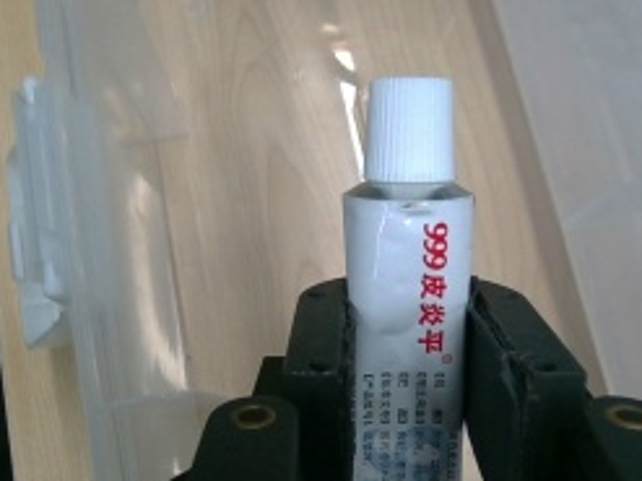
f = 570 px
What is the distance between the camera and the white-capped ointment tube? Estimated at 3.4 inches.
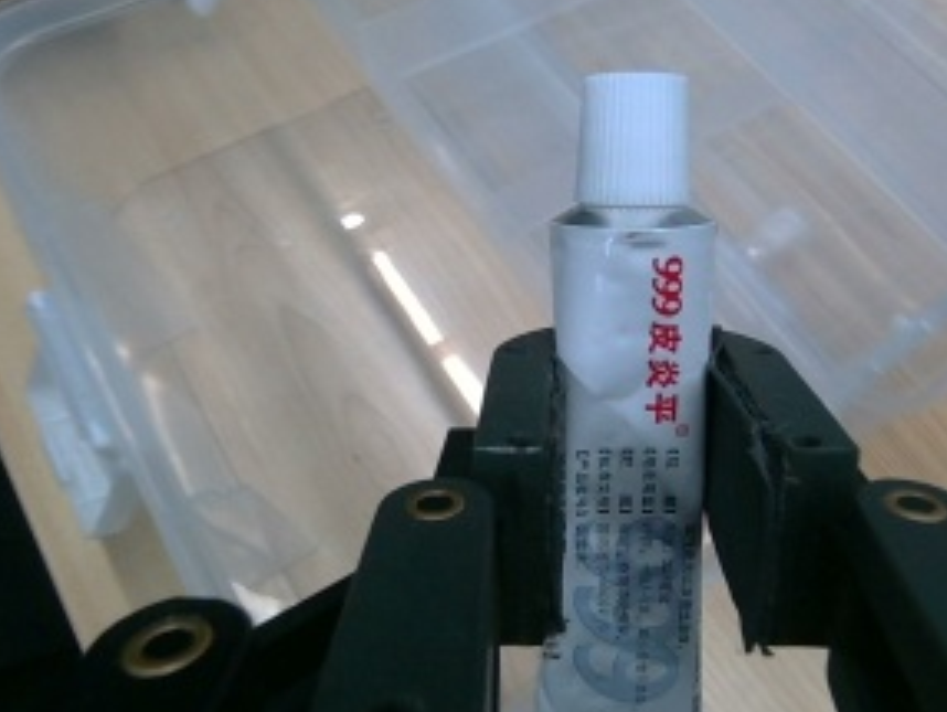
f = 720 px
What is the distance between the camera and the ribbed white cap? Estimated at 3.5 inches.
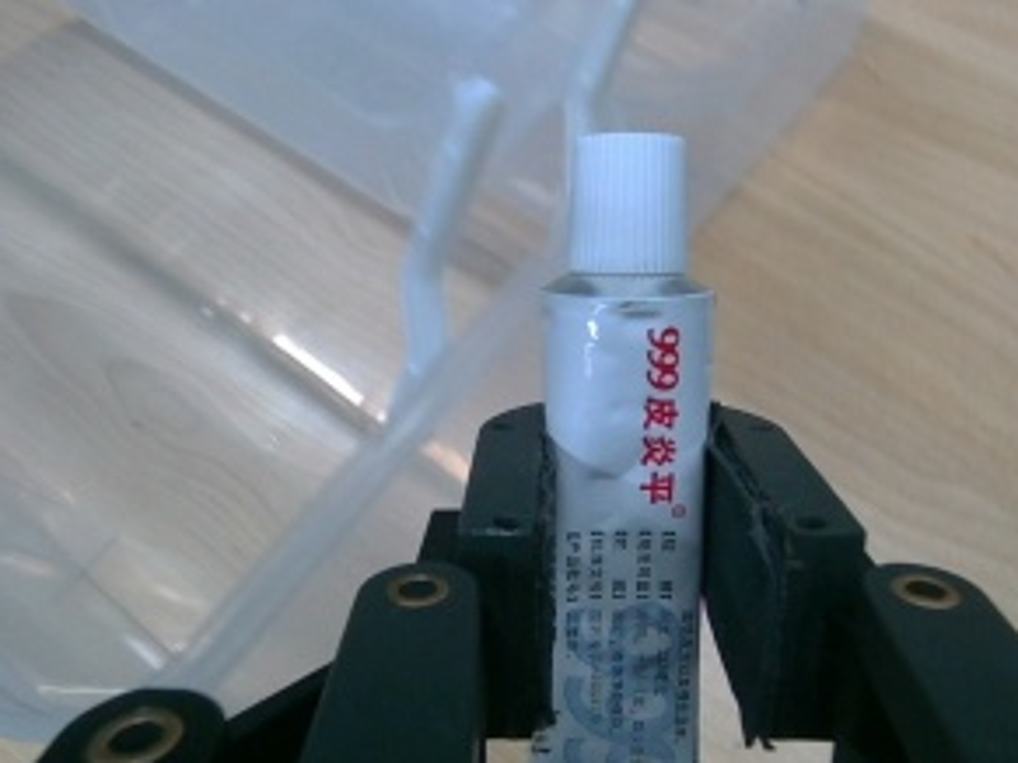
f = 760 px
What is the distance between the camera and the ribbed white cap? Estimated at 3.5 inches.
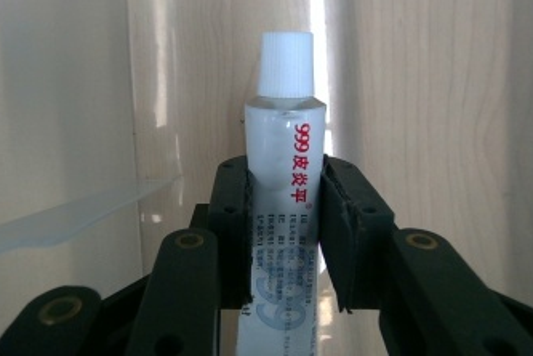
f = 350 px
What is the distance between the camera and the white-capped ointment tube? Estimated at 3.4 inches.
